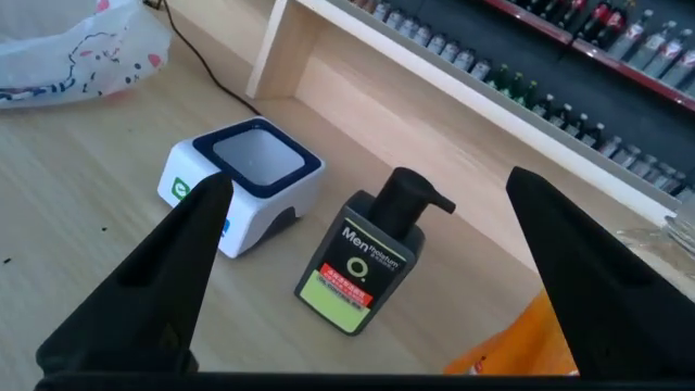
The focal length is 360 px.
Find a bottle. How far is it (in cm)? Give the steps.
Position in the image: (363, 261)
Edges: (336, 219), (408, 273)
Size in pixels = √((408 − 336)² + (273 − 219)²) = 90 px
Real size ≈ 6.0 cm
Depth = focal length × real size ÷ size in pixels = 360 × 6.0 ÷ 90 = 24.0 cm
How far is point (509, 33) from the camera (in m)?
1.72
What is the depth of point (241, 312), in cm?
24.9
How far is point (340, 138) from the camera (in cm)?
57.0
